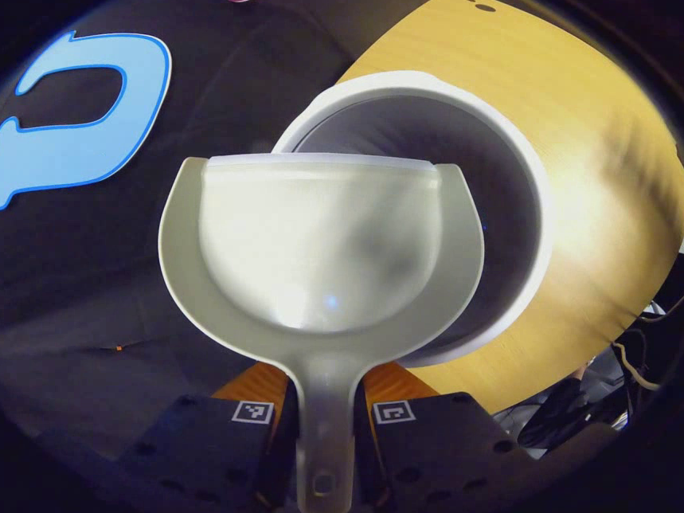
The range from the camera to the surface at [219, 276] is 136 millimeters.
The distance between the camera and the dustpan at [322, 236] comes out to 141 millimeters.
The surface at [295, 426] sits 85 millimeters from the camera.
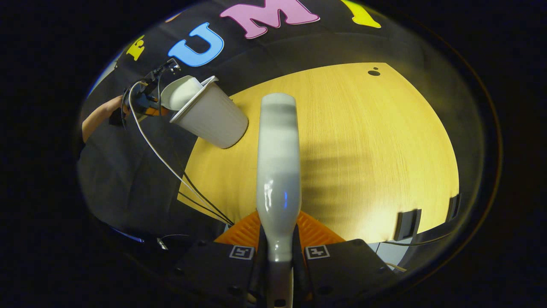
The range from the camera to the broom at [277, 162] is 100 millimeters.
The distance between the camera and the surface at [249, 238] comes out to 82 millimeters.
The surface at [298, 60] sits 523 millimeters from the camera.
